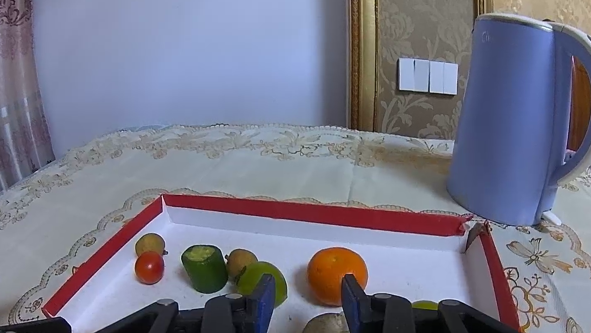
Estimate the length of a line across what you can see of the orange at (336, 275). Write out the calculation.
Real span: about 4.2 cm
Opposite edges: (308, 282), (367, 269)
Apparent span = sqrt((367 - 308)^2 + (282 - 269)^2) = 60 px
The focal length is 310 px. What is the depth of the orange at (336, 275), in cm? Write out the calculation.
Distance = focal length * real span / apparent span = 310 * 4.2 / 60 = 21.7 cm
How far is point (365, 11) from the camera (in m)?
0.67
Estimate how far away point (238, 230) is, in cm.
30.0
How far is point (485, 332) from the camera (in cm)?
7.0
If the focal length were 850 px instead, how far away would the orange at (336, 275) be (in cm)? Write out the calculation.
Distance = focal length * real span / apparent span = 850 * 4.2 / 60 = 59.5 cm
